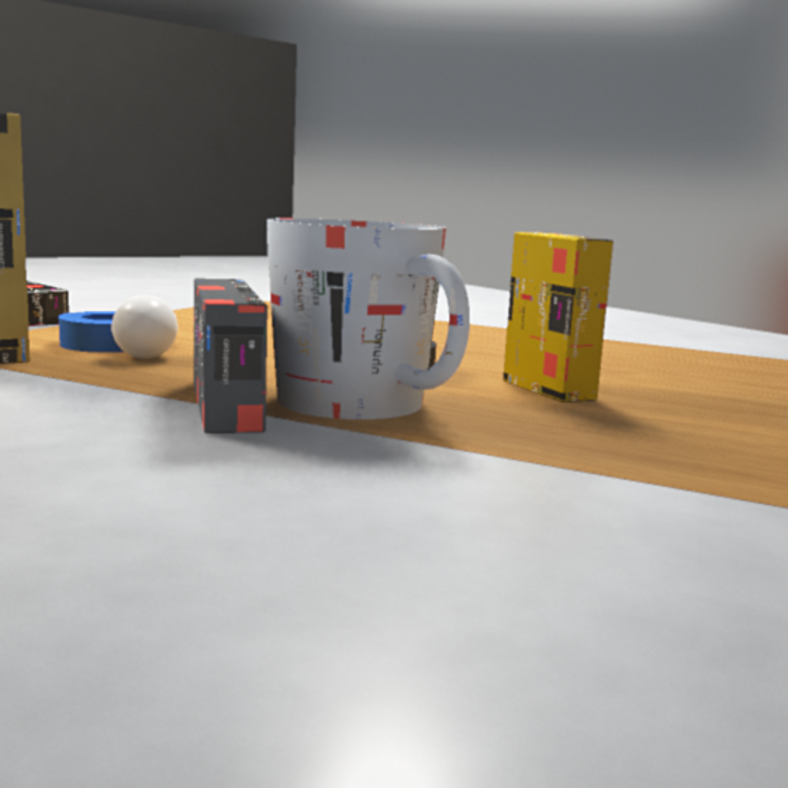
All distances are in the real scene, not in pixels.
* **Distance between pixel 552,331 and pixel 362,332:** 0.129m
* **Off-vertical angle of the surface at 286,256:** 3°
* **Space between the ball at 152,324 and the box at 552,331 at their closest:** 0.205m
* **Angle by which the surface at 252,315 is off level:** 90°
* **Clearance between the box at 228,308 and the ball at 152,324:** 0.059m
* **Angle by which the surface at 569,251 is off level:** 89°
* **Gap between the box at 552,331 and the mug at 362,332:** 0.068m
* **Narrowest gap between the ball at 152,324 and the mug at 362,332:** 0.101m
